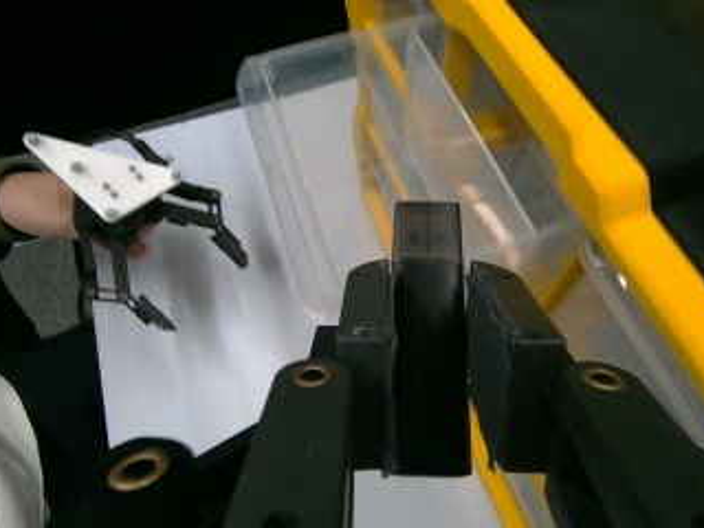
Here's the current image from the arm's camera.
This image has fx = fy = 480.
<question>How far away from the viewer does the small black block seen at (425,331) sit?</question>
<answer>Measured from the camera, the small black block seen at (425,331) is 3 in away.</answer>
<question>Say how far point (551,430) is from the small black block seen at (425,331).</question>
<answer>The distance separating point (551,430) and the small black block seen at (425,331) is roughly 1 in.</answer>
<question>Give the depth of point (53,370) relative to the camera.</question>
<answer>Point (53,370) appears at a camera distance of 20 in.</answer>
<question>Which one is less deep in the scene, point (535,97) or point (190,108)?</question>
<answer>Of the two, point (535,97) and point (190,108), the one nearest the camera is point (535,97).</answer>
<question>For this image, determine the depth of point (551,430).</question>
<answer>The scene depth at point (551,430) is 3 in.</answer>
